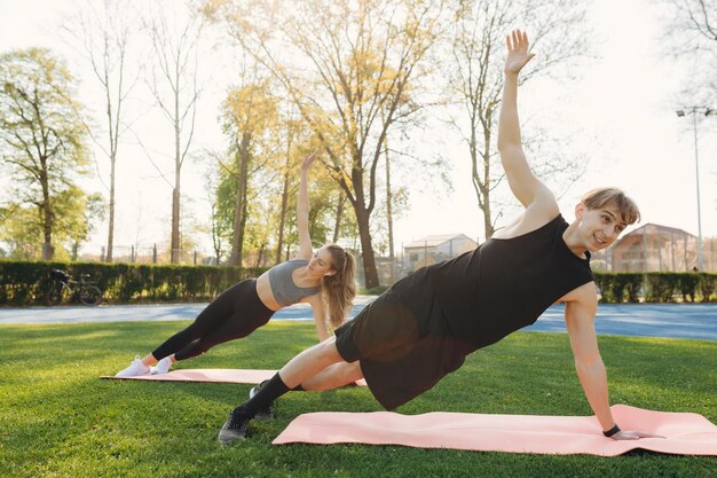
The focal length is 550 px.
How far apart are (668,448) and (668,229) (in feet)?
109

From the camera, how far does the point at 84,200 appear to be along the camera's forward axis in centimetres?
3155

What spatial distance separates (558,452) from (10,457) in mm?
2670

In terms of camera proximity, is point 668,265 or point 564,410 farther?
point 668,265

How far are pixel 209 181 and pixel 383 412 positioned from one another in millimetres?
44249

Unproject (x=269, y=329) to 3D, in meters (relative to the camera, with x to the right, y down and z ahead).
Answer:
(-1.54, 1.57, 9.45)

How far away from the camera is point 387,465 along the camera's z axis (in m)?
2.56

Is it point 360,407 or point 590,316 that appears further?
point 360,407

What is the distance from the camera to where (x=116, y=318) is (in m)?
12.7

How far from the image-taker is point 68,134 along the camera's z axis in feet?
98.1

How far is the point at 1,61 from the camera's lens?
2872 centimetres

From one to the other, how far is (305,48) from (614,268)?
61.3ft

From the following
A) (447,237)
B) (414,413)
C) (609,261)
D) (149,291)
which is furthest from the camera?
(447,237)

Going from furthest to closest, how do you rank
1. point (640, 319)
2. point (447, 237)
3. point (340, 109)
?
point (447, 237)
point (340, 109)
point (640, 319)

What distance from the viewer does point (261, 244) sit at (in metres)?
43.3

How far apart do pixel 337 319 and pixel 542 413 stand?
155 cm

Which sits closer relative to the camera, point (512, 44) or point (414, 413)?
point (512, 44)

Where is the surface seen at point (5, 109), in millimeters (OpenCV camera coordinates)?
(-18630, -6824, 28781)

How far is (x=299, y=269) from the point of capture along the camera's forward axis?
411 cm

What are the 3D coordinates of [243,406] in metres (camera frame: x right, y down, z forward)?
(-0.64, 0.92, 3.01)

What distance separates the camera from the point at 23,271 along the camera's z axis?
15.2 meters

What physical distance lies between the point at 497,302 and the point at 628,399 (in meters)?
2.21

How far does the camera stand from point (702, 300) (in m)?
19.9
